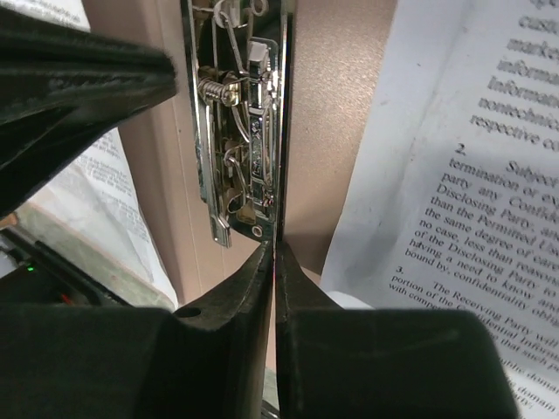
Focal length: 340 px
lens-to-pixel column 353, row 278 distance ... 5 inches
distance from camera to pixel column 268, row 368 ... 9 inches
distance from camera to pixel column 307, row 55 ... 4 inches
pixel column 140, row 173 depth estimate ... 7 inches
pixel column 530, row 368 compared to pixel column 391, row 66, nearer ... Pixel column 530, row 368
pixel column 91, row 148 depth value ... 8 inches
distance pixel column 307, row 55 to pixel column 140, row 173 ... 5 inches
